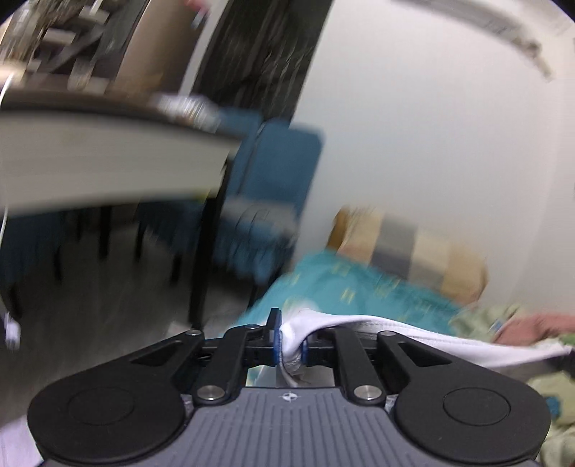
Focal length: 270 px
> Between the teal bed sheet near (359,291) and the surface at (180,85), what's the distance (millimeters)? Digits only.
1908
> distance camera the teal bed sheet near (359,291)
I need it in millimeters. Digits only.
858
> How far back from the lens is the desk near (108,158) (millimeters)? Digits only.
415
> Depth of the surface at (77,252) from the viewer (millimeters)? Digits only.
1193
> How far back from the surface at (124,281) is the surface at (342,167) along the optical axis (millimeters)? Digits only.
208
